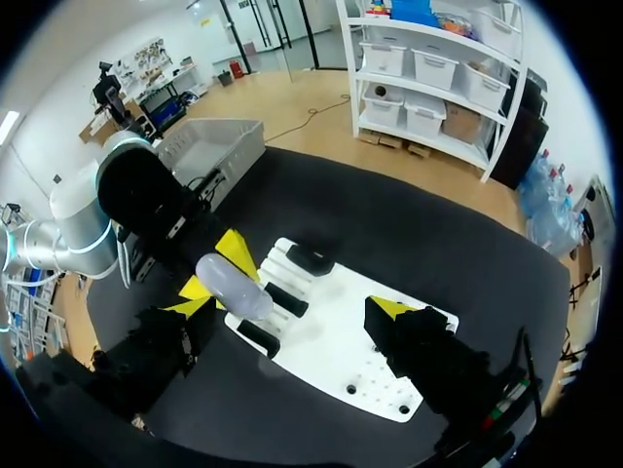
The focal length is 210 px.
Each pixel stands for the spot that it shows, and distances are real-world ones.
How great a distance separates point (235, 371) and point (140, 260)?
7.71 inches

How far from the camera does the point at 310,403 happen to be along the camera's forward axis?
0.189 metres

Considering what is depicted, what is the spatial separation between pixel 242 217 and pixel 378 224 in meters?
0.231

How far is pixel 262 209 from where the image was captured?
362 millimetres

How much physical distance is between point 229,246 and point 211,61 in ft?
16.582

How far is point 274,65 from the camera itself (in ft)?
9.811

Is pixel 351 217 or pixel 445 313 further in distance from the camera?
pixel 351 217

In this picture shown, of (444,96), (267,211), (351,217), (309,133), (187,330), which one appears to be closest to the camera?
(187,330)

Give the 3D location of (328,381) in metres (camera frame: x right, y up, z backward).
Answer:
(0.036, -0.187, -0.197)

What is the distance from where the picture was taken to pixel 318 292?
0.260 metres

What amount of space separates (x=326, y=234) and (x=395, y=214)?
117 millimetres

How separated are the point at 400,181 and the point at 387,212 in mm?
75

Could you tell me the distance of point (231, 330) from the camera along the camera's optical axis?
0.849 ft

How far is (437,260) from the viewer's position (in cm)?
24.9

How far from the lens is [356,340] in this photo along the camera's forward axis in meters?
0.218

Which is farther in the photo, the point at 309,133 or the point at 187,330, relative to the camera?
the point at 309,133

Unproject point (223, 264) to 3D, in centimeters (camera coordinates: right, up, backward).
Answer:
(-4.7, -2.3, -12.0)

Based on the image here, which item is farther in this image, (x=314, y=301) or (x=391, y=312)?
(x=314, y=301)

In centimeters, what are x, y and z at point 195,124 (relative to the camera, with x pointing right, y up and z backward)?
(-31.7, 31.5, -51.5)

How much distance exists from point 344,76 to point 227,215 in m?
3.055

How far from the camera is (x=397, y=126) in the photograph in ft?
4.212

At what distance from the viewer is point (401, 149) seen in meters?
1.396

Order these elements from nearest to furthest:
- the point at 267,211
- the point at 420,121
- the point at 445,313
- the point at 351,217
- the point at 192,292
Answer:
1. the point at 192,292
2. the point at 445,313
3. the point at 351,217
4. the point at 267,211
5. the point at 420,121
